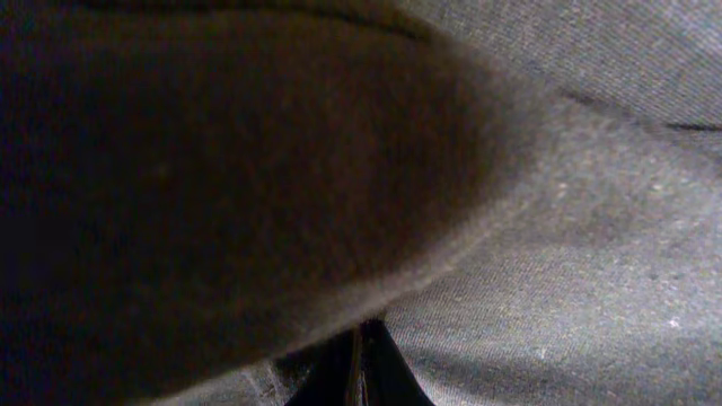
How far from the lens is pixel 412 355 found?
0.352ft

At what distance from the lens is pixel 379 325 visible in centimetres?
8.6

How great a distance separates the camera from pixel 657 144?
0.266 ft
